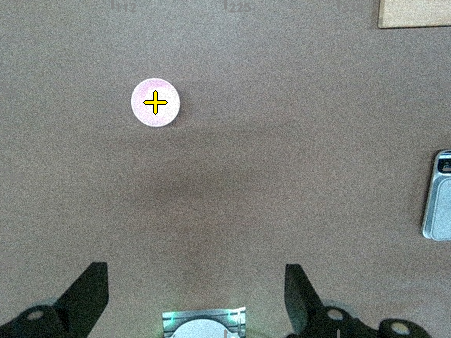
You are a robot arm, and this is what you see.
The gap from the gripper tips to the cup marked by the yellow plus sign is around 0.408 m.
